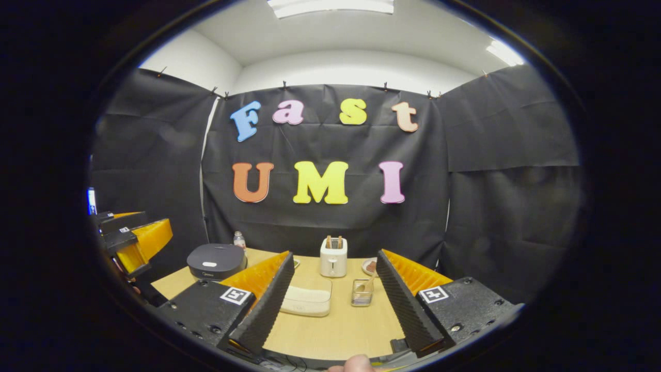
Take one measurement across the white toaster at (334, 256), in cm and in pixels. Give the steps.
Actual size ~ 12.5 cm
Edges: (319, 256), (347, 257)
Size in the image = sqrt((347 - 319)**2 + (257 - 256)**2) = 28 px
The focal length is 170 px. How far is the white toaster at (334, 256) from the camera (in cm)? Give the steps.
Distance = focal length * actual size / size in the image = 170 * 12.5 / 28 = 75.9 cm
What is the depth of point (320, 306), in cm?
43.0
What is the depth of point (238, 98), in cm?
100.3
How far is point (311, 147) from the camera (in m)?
1.108
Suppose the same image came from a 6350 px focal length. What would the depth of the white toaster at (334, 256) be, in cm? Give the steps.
Distance = focal length * actual size / size in the image = 6350 * 12.5 / 28 = 2834.8 cm
